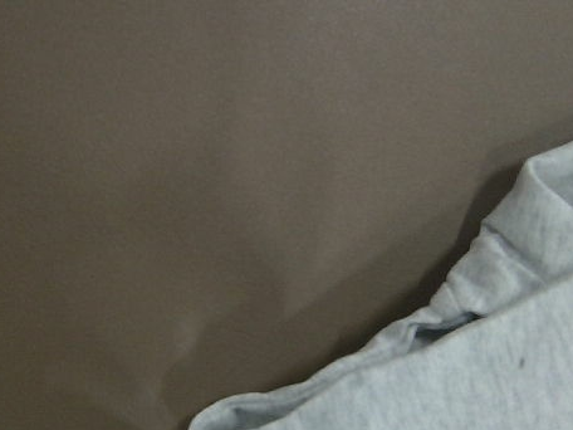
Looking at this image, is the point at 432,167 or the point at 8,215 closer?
the point at 8,215

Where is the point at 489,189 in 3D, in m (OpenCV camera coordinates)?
(0.066, -0.008, 0.197)

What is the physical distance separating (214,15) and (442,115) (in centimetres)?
7.8

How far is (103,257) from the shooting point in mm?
149

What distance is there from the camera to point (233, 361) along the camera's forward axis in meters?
0.165

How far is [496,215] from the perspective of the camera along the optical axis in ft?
0.632

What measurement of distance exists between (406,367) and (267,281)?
0.045m

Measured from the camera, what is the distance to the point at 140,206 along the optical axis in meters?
0.151

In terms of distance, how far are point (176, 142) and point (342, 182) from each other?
5.1 centimetres

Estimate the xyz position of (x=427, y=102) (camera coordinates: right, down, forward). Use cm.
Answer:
(4.4, -3.5, 18.5)

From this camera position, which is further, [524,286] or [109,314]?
[524,286]

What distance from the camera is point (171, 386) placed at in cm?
15.9

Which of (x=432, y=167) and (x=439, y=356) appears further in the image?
(x=432, y=167)

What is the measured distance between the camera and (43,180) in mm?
141

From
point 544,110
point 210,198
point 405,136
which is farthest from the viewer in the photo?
point 544,110

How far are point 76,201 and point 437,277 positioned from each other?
0.375 ft

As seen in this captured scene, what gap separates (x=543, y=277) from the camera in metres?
0.178

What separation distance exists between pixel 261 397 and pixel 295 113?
0.266ft

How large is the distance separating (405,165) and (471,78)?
37 millimetres

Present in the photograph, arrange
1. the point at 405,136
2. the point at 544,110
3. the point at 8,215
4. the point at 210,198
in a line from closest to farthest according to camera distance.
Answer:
the point at 8,215
the point at 210,198
the point at 405,136
the point at 544,110

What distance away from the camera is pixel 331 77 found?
171 mm

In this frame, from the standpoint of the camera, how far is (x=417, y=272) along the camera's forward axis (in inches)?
7.41

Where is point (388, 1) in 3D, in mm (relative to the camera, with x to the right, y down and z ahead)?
(30, -63, 176)
